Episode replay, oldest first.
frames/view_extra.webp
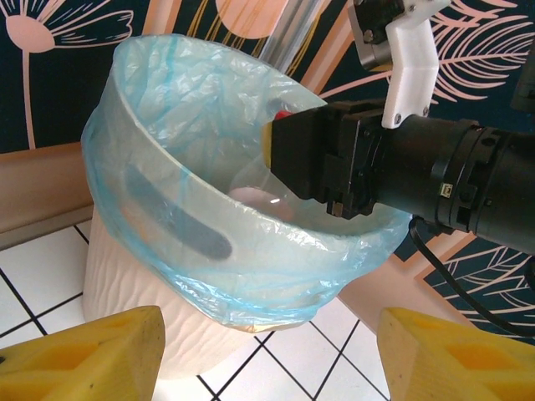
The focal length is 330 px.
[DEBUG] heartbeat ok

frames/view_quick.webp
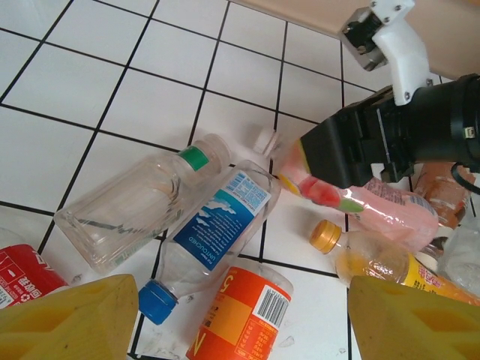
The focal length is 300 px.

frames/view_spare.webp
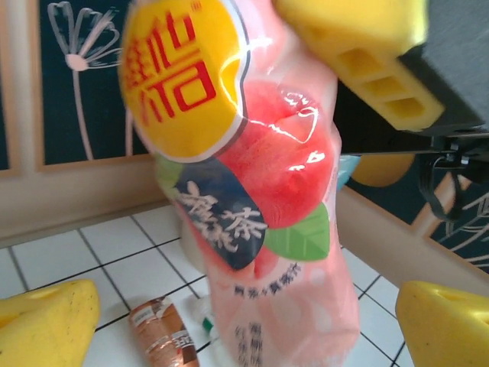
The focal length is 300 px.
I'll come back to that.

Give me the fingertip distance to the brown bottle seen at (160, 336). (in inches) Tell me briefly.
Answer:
Roughly 12.6 inches.
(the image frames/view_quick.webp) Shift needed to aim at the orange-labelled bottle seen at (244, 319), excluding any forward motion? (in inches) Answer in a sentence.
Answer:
Jog 0.1 inches right and 4.5 inches down.
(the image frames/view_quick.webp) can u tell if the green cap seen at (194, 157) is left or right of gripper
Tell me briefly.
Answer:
My answer: left.
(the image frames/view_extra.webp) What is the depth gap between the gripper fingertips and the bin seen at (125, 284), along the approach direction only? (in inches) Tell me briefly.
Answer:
5.4 inches.
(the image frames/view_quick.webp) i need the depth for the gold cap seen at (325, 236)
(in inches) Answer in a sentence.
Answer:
It's roughly 11.3 inches from the lens.
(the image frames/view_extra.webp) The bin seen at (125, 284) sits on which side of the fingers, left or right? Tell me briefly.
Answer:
Hmm, left.
